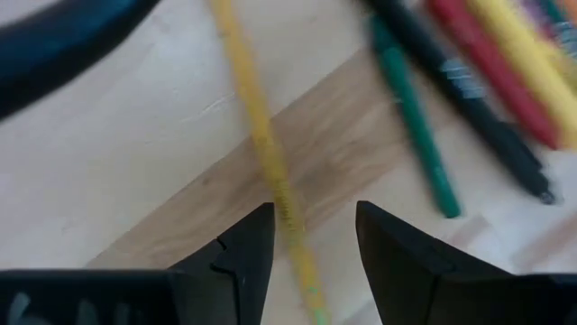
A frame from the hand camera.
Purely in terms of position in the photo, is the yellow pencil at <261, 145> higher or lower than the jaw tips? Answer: higher
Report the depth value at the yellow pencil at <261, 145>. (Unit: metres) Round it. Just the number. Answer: 0.11
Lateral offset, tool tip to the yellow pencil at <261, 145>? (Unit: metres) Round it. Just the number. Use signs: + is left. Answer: 0.02
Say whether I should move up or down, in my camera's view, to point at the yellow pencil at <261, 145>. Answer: up
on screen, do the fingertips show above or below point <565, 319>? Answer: above
